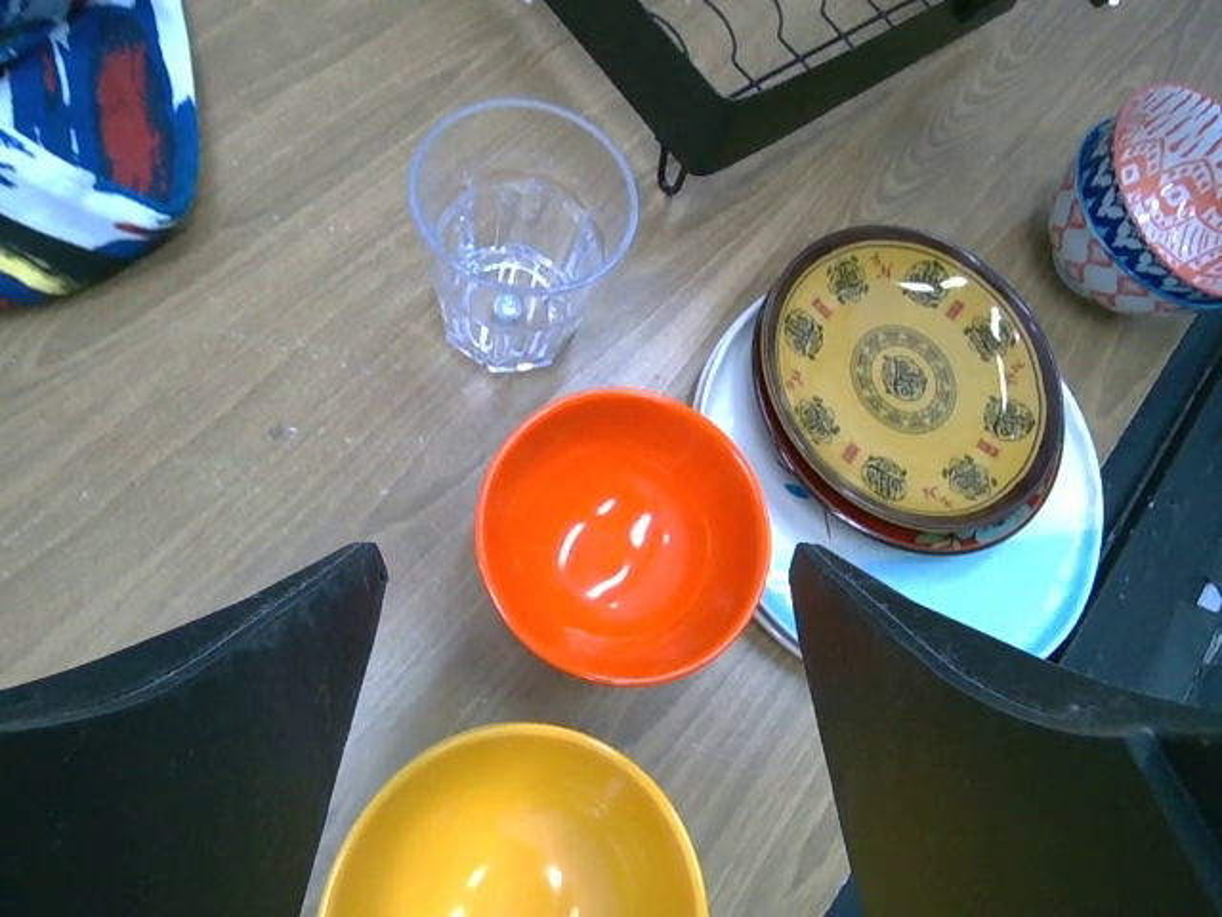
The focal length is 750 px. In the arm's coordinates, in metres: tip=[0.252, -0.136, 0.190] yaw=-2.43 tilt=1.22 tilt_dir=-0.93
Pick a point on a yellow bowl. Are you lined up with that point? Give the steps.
Yellow bowl: pixel (524, 820)
Spot straight below the gripper: (535, 635)
Offset right in the picture ≈ -0.001 m
Offset up in the picture ≈ -0.059 m
Picture right, in the arm's axes = (cos(yaw), sin(yaw)) = (cos(-2.43), sin(-2.43)) = (-0.757, -0.653)
Picture up, in the arm's axes = (-sin(yaw), cos(yaw)) = (0.653, -0.757)
Move = offset right * picture right + offset up * picture up = -0.001 * (-0.757, -0.653) + (-0.059) * (0.653, -0.757) = (-0.038, 0.045) m
Target = tip + move = (0.252, -0.136) + (-0.038, 0.045) = (0.214, -0.091) m
Distance to move = sqrt((-0.038)^2 + 0.045^2) = 0.059 m
Lined up (within 0.02 m)? 0.059 >= 0.02, so no
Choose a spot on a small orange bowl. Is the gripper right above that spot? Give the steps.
Small orange bowl: pixel (621, 511)
Spot straight below the gripper: (535, 635)
Offset right in the picture ≈ 0.036 m
Offset up in the picture ≈ 0.054 m
Picture right, in the arm's axes = (cos(yaw), sin(yaw)) = (cos(-2.43), sin(-2.43)) = (-0.757, -0.653)
Picture up, in the arm's axes = (-sin(yaw), cos(yaw)) = (0.653, -0.757)
Move = offset right * picture right + offset up * picture up = 0.036 * (-0.757, -0.653) + 0.054 * (0.653, -0.757) = (0.008, -0.064) m
Target = tip + move = (0.252, -0.136) + (0.008, -0.064) = (0.260, -0.200) m
Distance to move = sqrt(0.008^2 + (-0.064)^2) = 0.064 m
Lined up (within 0.02 m)? 0.064 >= 0.02, so no
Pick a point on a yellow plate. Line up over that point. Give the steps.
Yellow plate: pixel (913, 386)
Spot straight below the gripper: (535, 635)
Offset right in the picture ≈ 0.177 m
Offset up in the picture ≈ 0.122 m
Picture right, in the arm's axes = (cos(yaw), sin(yaw)) = (cos(-2.43), sin(-2.43)) = (-0.757, -0.653)
Picture up, in the arm's axes = (-sin(yaw), cos(yaw)) = (0.653, -0.757)
Move = offset right * picture right + offset up * picture up = 0.177 * (-0.757, -0.653) + 0.122 * (0.653, -0.757) = (-0.054, -0.208) m
Target = tip + move = (0.252, -0.136) + (-0.054, -0.208) = (0.198, -0.344) m
Distance to move = sqrt((-0.054)^2 + (-0.208)^2) = 0.215 m
Lined up before the move (within 0.02 m)? 0.215 >= 0.02, so no
